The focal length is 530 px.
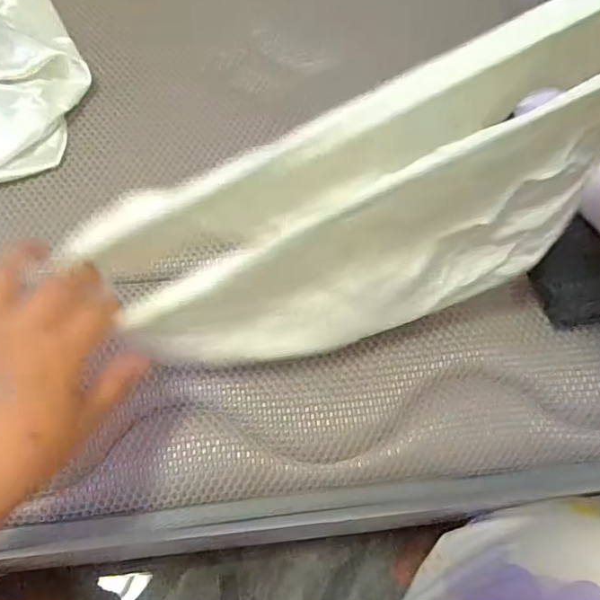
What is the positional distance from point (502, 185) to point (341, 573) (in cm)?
67.7

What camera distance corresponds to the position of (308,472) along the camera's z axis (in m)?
0.373

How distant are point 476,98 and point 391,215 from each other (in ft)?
0.231

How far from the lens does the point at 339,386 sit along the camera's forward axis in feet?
1.288

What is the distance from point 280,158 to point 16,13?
1.289 feet

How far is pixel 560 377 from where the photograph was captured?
428 mm

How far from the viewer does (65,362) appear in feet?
0.824

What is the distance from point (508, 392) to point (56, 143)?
0.423 metres

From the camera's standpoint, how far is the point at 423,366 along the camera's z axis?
414mm

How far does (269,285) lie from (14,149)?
10.92 inches

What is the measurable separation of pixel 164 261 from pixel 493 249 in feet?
0.691

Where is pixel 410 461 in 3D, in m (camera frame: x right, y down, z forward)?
(0.081, 0.120, 0.388)

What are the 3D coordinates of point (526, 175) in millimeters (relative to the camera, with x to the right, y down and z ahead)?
(124, -66, 324)

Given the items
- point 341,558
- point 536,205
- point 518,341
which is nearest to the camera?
point 536,205

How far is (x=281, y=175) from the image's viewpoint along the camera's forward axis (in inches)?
11.76

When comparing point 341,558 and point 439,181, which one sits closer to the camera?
point 439,181

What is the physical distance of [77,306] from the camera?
27.1 cm

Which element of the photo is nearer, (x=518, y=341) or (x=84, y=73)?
(x=518, y=341)

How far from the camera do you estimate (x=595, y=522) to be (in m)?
0.454

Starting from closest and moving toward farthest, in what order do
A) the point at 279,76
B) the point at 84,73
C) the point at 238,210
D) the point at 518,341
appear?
the point at 238,210, the point at 518,341, the point at 84,73, the point at 279,76

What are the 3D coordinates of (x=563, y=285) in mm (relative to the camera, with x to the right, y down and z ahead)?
(203, -8, 444)

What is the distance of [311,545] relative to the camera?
802mm

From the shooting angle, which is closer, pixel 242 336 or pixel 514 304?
pixel 242 336
